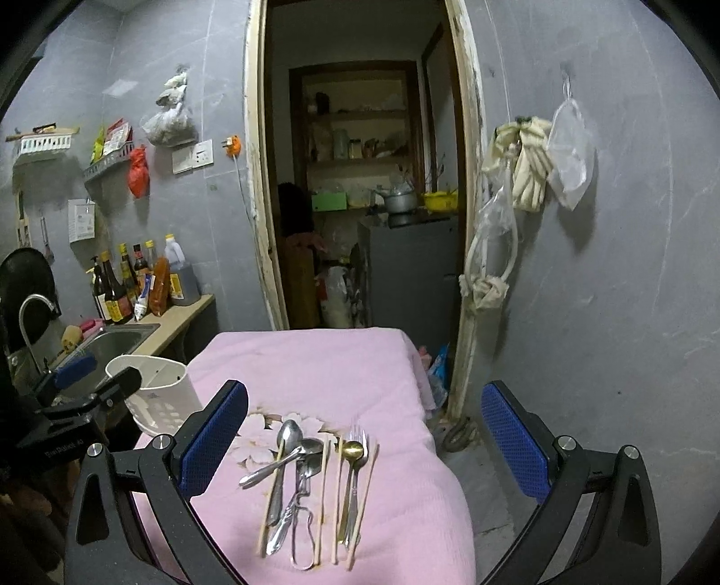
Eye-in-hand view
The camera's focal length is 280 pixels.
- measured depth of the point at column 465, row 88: 26 inches
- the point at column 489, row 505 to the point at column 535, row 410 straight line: 19 inches
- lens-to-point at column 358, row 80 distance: 66 inches
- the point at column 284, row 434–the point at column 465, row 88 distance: 42 inches
